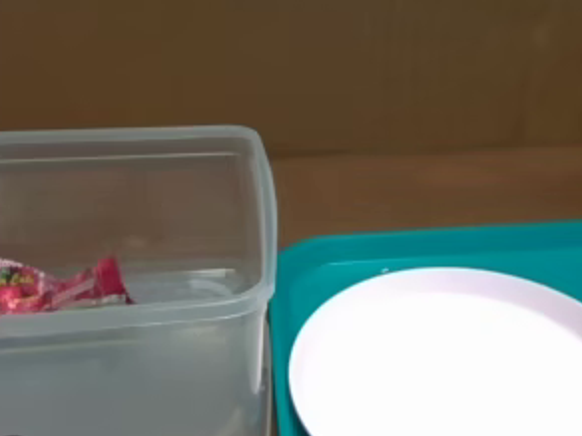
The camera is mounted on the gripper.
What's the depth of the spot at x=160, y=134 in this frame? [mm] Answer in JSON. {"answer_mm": 390}
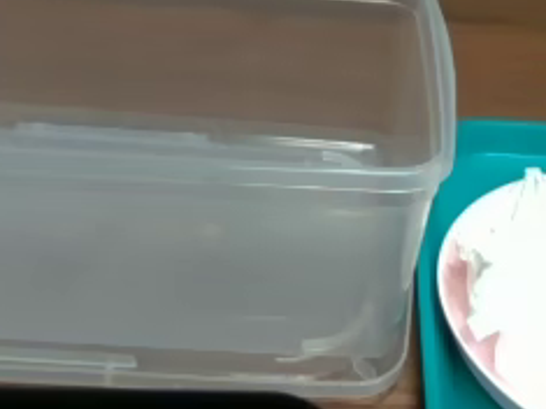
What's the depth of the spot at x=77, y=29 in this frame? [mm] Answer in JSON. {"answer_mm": 411}
